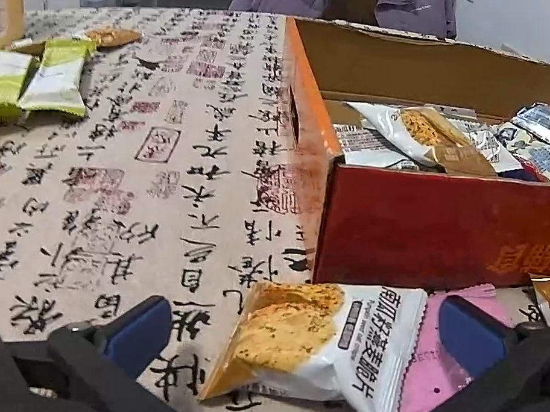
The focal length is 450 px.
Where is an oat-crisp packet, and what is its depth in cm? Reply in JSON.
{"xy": [308, 341], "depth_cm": 14.3}
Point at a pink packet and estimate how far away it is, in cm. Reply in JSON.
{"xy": [432, 377], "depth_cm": 14.8}
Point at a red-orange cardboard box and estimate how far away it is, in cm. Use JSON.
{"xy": [392, 227], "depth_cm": 18.3}
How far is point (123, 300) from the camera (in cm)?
18.1
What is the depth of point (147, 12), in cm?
58.5
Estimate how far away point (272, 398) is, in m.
0.155
